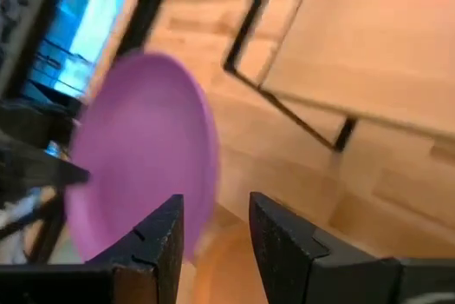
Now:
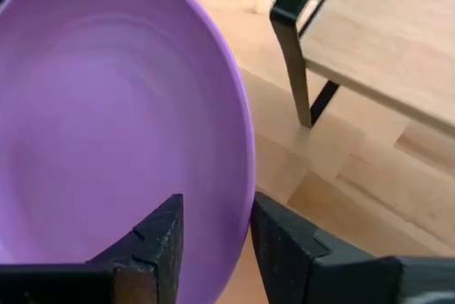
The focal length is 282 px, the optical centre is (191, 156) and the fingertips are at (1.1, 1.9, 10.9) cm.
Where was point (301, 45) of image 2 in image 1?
[261, 84]
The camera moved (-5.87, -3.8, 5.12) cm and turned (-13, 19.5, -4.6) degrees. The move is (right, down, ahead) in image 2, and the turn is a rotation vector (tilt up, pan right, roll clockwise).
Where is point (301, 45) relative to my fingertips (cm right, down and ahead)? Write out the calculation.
Same point in image 1: (261, 84)
Lens distortion: small
With the camera's turn undone = (261, 84) rotated by (13, -19.5, 4.6) degrees = (174, 16)
Shift in x = 174 − 301 = -127 px
Pixels from centre = 174 − 191 = -17 px
Depth = (focal length × move right − pixels from centre × move ahead) / shift = (282 × (-5.87) − (-17) × 5.12) / (-127) = (-1655.34 − (-87.04)) / (-127) = -1568.3 / (-127) = 12.3 cm
Right of the camera = (x − centre x) × depth / focal length = (301 − 191) × 12.3 / 282 = 4.8 cm
Down from the camera = (y − centre y) × depth / focal length = (45 − 156) × 12.3 / 282 = -4.8 cm
Offset = (right, down, depth) − fingertips = (4.8, -4.8, 12.3) − (1.1, 1.9, 10.9) = (3.7, -6.7, 1.4) cm
Between the fingers? no
